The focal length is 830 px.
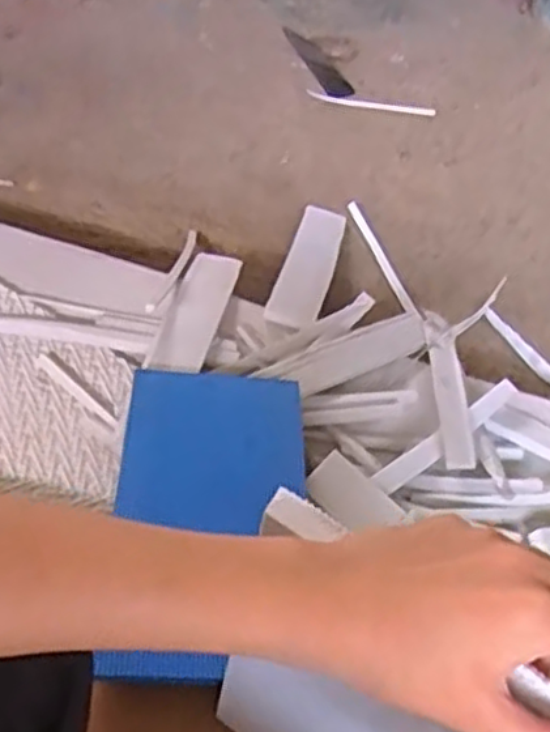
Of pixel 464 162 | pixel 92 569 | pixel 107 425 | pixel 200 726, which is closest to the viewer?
pixel 92 569

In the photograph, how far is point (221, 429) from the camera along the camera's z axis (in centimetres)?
72.9

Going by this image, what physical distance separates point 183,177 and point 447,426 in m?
0.536

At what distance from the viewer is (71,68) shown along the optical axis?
1.264 metres

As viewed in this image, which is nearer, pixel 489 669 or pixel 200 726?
pixel 489 669

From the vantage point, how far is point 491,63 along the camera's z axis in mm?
1336

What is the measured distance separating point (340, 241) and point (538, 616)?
0.796 m

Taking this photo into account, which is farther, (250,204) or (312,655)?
(250,204)

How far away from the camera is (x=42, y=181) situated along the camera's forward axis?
108.4 cm

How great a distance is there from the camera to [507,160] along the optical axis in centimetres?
121.0

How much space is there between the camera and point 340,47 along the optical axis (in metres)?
1.354

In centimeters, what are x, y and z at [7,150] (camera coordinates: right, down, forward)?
(-36.2, -29.1, 110.1)

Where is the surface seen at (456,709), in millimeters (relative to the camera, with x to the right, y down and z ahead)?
(63, 119, 302)

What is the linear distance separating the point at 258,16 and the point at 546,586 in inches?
51.48

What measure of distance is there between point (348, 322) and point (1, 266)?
37.6cm

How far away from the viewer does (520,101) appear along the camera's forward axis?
1287 millimetres

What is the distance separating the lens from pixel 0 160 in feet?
3.578

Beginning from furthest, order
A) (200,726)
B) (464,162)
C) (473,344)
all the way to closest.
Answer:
(464,162) → (473,344) → (200,726)

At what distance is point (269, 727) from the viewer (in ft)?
1.838

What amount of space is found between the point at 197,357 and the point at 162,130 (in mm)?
483

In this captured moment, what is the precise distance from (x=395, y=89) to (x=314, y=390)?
69.3cm

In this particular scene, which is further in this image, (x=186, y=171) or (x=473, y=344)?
(x=186, y=171)

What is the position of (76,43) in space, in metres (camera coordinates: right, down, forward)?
(-0.318, -0.516, 1.296)
